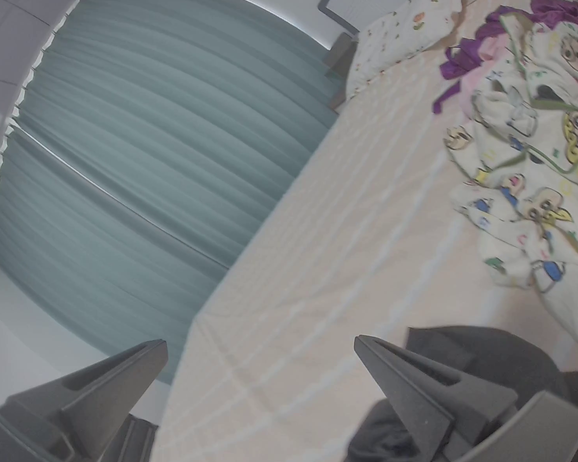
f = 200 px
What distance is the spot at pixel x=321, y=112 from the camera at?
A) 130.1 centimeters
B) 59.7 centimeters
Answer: A) 130.1 centimeters
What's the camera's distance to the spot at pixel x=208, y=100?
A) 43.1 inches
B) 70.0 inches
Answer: A) 43.1 inches
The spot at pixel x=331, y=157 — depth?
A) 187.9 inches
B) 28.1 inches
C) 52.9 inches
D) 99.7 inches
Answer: B) 28.1 inches
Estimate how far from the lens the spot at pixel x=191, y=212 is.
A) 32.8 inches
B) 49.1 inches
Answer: B) 49.1 inches
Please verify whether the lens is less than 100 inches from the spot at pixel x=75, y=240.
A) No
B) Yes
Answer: B) Yes
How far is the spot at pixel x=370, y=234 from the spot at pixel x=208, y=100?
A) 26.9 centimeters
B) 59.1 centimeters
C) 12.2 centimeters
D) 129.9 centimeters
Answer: D) 129.9 centimeters
